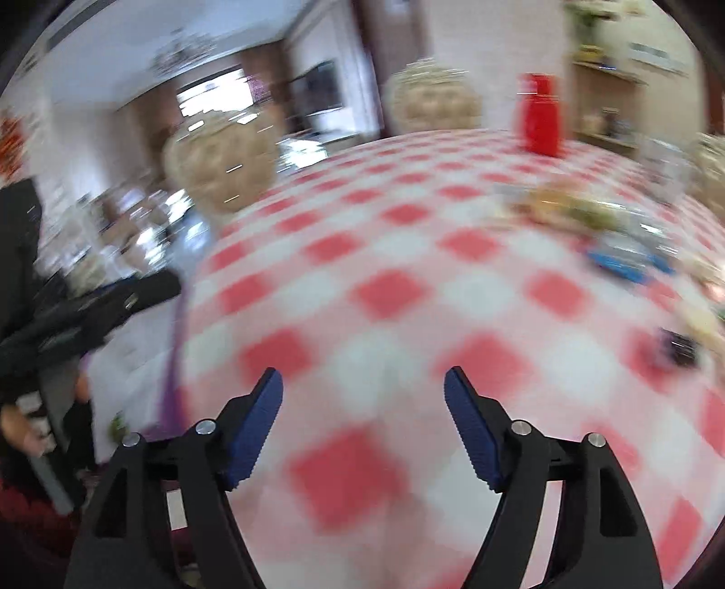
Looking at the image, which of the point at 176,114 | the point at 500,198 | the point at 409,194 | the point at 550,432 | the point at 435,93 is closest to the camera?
the point at 550,432

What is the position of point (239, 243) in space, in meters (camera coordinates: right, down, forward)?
(-0.191, -0.089, 0.395)

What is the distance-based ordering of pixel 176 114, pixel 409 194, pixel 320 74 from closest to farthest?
pixel 409 194, pixel 320 74, pixel 176 114

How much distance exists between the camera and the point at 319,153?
282.7 centimetres

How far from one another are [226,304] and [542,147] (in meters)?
0.778

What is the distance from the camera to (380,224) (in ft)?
1.156

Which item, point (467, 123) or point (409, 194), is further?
point (467, 123)

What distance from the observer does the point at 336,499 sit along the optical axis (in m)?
0.129

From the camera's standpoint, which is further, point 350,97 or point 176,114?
point 176,114

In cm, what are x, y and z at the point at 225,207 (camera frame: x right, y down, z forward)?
(-56.7, -38.8, 101.2)

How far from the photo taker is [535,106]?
478mm

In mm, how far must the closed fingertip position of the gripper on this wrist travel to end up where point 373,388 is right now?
58

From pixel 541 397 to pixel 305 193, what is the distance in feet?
1.641

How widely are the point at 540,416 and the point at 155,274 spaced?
0.249 metres

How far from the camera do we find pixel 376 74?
2041mm

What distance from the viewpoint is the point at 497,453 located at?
0.063 metres

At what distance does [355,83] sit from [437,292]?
121.24 inches

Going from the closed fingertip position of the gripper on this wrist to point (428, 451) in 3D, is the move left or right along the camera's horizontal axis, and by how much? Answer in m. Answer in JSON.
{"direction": "right", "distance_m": 0.037}

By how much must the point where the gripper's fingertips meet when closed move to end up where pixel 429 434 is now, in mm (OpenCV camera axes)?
(39, 43, 21)

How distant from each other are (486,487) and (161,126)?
18.768 feet

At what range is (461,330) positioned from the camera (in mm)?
205

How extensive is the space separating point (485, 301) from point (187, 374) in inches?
10.78

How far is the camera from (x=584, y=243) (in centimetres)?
26.0

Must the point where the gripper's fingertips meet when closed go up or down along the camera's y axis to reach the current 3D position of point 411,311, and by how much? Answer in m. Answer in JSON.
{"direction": "up", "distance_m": 0.028}

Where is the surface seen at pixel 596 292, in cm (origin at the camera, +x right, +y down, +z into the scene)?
(22.7, -0.9, 20.2)

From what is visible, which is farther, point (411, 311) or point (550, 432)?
point (411, 311)

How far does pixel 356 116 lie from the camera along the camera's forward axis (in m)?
2.650
